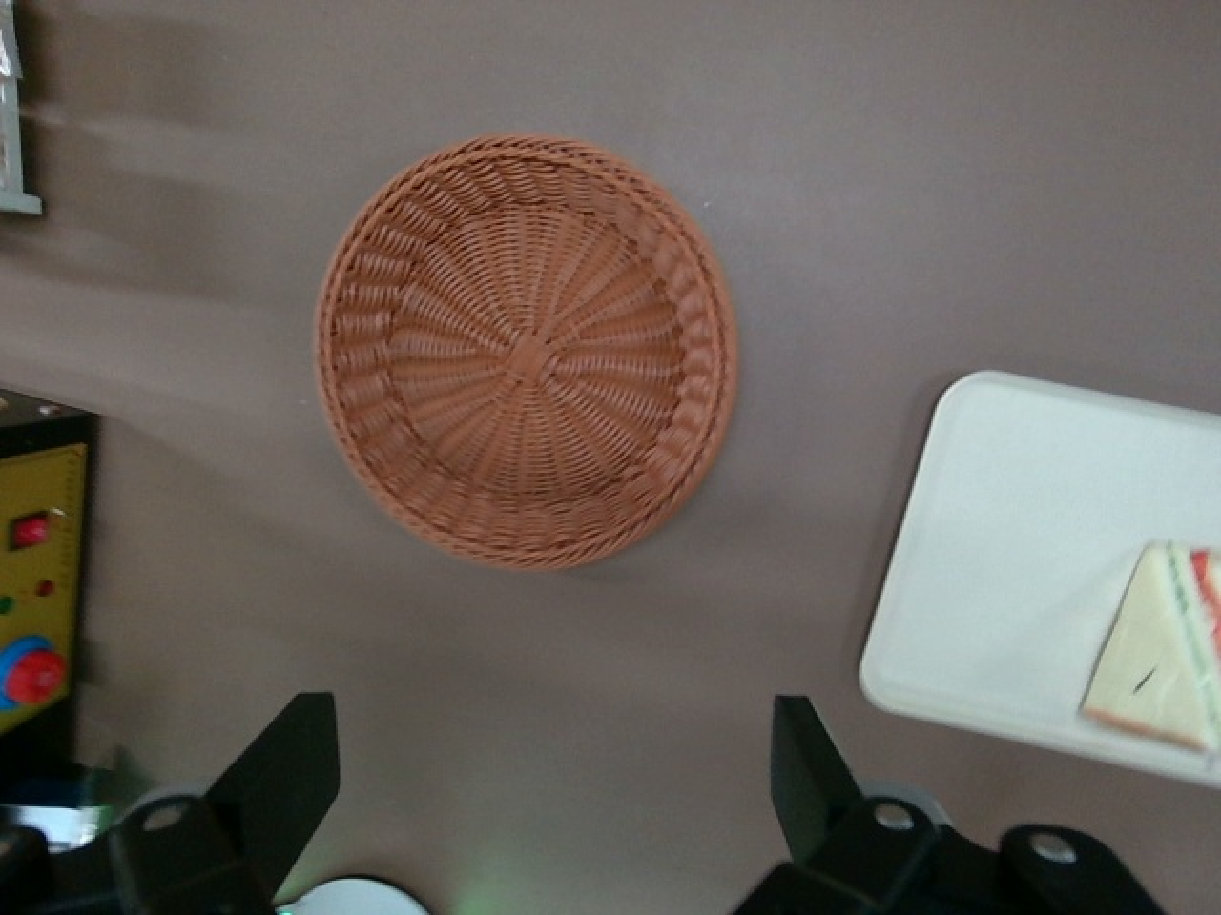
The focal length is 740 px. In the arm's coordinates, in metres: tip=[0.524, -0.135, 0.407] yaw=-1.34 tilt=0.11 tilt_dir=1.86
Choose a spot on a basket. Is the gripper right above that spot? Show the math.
Basket: pixel (525, 353)
Going straight down, the gripper lands at: (656, 449)
Gap right in the image ≈ -0.096 m
Gap up in the image ≈ 0.069 m
Image right, in the arm's axes = (cos(yaw), sin(yaw)) = (cos(-1.34), sin(-1.34)) = (0.229, -0.973)
Image up, in the arm's axes = (-sin(yaw), cos(yaw)) = (0.973, 0.229)
Move = gap right × image right + gap up × image up = -0.096 × (0.229, -0.973) + 0.069 × (0.973, 0.229) = (0.045, 0.109) m
New position = tip + move = (0.524, -0.135) + (0.045, 0.109) = (0.569, -0.026) m
Length of the move = √(0.045² + 0.109²) = 0.118 m
Lined up (within 0.02 m)? 0.118 ≥ 0.02, so no
